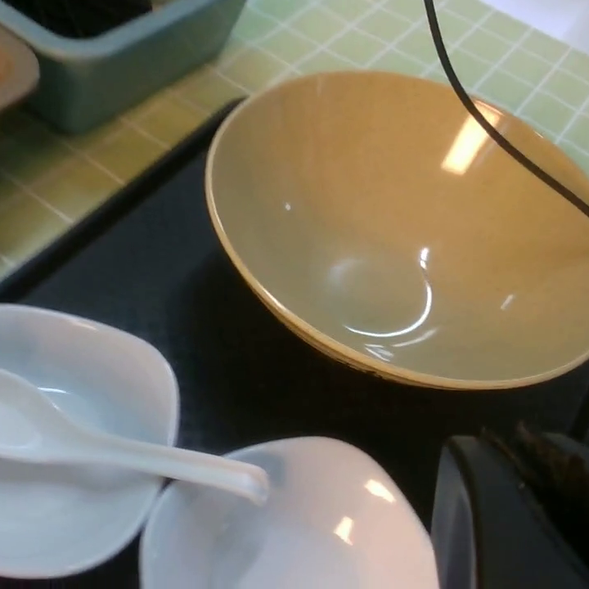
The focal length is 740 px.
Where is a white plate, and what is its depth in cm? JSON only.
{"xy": [334, 537], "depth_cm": 35.0}
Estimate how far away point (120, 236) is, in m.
0.452
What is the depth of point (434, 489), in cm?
37.9
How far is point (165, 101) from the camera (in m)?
0.547
